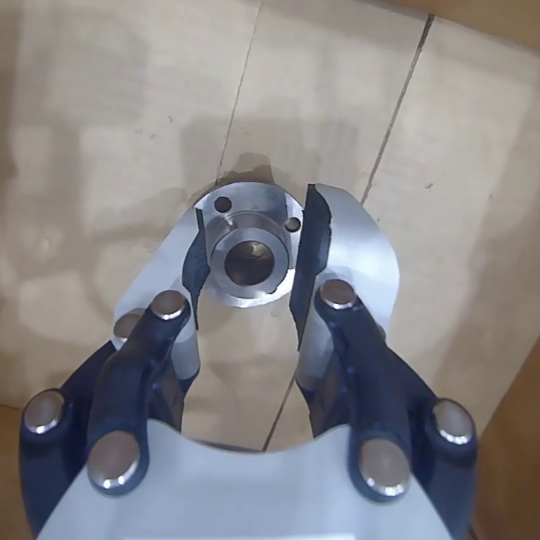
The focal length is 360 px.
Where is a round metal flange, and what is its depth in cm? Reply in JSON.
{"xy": [248, 272], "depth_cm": 12.7}
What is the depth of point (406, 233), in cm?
15.4
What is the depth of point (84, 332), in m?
0.166
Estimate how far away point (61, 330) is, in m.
0.165
